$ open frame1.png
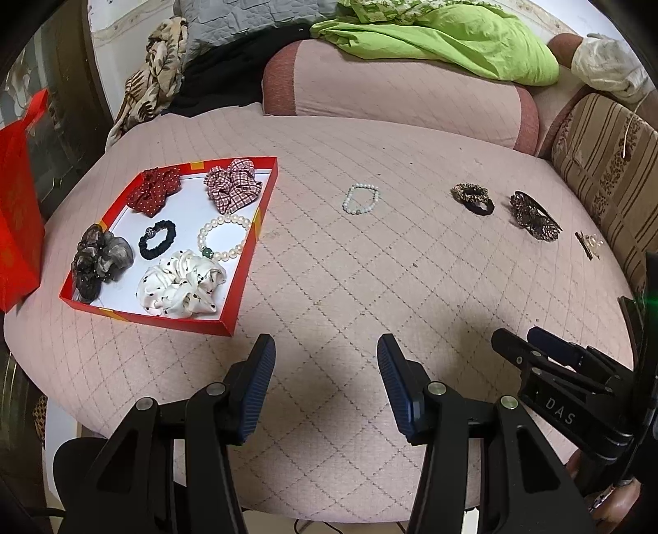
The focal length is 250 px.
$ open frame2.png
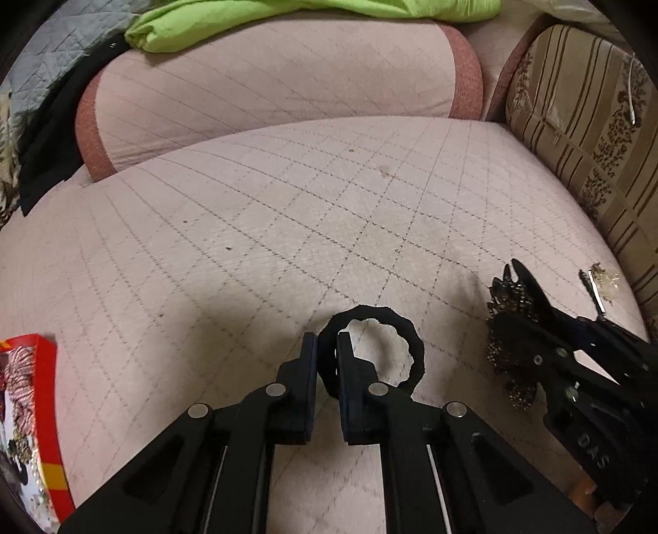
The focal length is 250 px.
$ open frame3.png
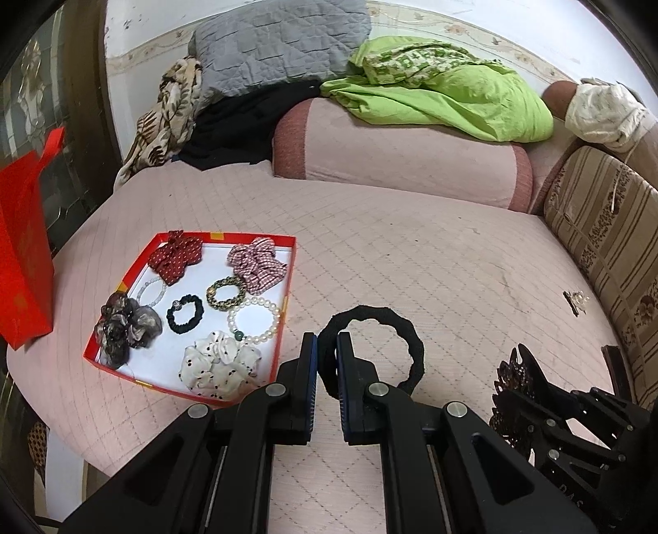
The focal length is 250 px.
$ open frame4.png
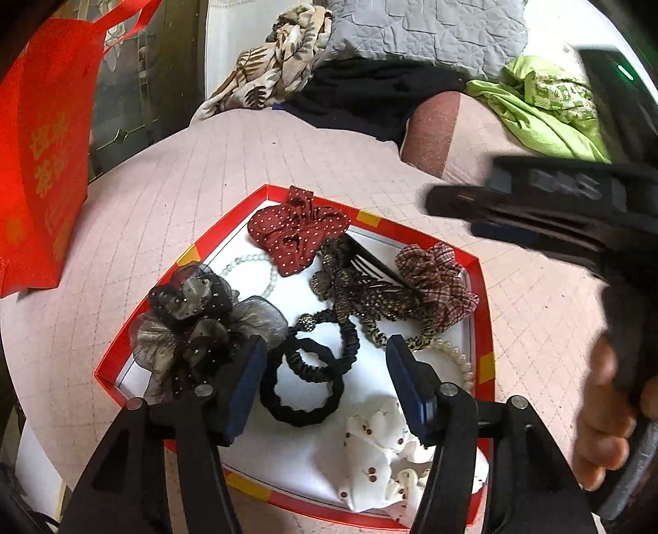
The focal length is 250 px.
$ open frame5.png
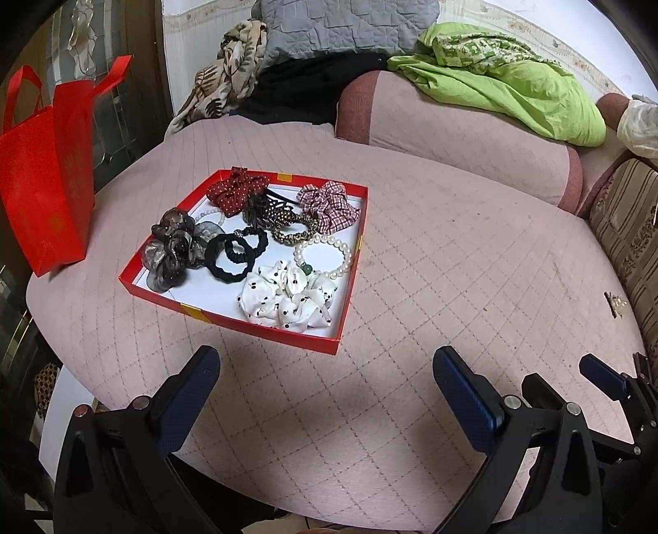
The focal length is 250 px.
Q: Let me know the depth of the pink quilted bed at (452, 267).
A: 30.8 cm.
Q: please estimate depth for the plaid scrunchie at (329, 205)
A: 31.8 cm.
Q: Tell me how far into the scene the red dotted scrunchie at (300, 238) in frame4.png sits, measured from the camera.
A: 20.7 cm.
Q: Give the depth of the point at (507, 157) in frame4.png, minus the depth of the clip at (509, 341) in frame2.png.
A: -4.5 cm.
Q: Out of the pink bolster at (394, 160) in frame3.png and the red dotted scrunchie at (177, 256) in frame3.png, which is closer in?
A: The red dotted scrunchie.
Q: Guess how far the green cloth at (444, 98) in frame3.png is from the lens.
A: 48.6 cm.
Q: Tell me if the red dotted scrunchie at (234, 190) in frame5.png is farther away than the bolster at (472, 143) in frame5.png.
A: No.
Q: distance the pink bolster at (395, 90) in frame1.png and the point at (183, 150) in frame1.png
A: 50.3 cm.
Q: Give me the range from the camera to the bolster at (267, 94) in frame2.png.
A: 29.2 cm.
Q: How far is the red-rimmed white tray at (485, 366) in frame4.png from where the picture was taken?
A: 16.4 cm.
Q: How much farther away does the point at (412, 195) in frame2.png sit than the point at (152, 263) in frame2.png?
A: 3.9 cm.
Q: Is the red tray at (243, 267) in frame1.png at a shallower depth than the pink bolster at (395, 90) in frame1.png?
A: Yes.
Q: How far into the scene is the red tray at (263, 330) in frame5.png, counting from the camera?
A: 21.2 cm.
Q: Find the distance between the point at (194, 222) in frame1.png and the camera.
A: 27.9 cm.
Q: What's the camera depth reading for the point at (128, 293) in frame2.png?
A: 16.7 cm.
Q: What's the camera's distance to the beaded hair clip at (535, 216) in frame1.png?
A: 26.9 cm.
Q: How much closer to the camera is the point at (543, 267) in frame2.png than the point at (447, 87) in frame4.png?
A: 25.5 cm.
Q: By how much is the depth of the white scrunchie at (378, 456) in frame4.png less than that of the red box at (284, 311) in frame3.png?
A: 18.1 cm.
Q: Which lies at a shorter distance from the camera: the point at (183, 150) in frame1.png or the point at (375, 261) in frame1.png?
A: The point at (375, 261) in frame1.png.
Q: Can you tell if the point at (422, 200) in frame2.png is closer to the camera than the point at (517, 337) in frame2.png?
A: No.
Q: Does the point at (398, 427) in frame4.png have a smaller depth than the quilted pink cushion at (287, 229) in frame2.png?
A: Yes.
